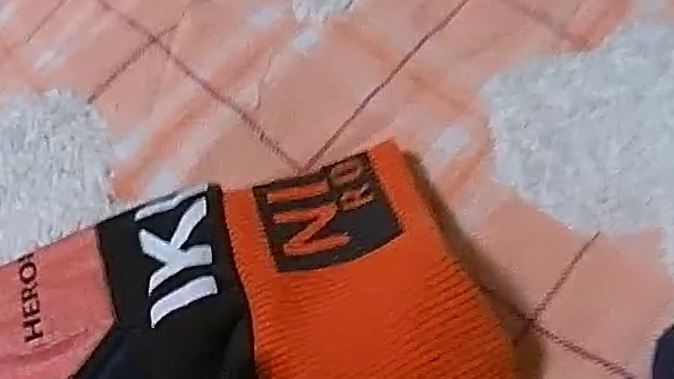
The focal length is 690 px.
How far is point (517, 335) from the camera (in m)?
0.154
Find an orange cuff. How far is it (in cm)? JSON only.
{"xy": [386, 335], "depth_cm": 14.1}
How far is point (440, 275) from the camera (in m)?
0.148
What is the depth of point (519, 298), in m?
0.160
